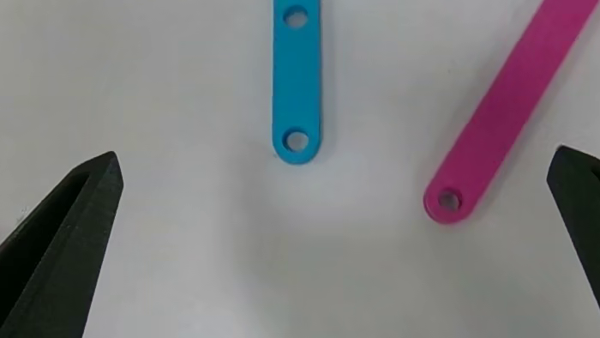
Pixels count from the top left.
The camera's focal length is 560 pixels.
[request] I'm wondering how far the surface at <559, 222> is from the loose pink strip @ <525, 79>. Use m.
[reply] Approximately 0.054m.
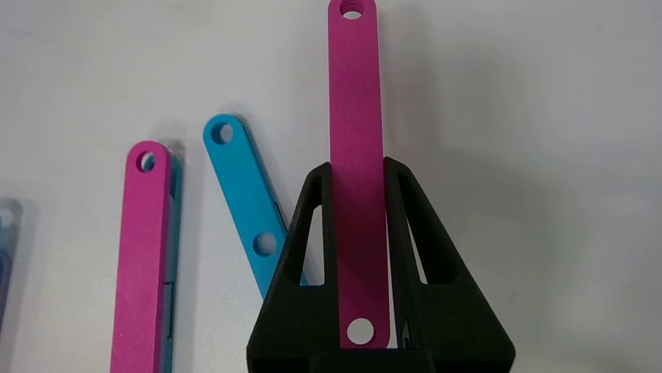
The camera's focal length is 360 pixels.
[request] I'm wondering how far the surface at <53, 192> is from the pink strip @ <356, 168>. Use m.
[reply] Approximately 0.150m.
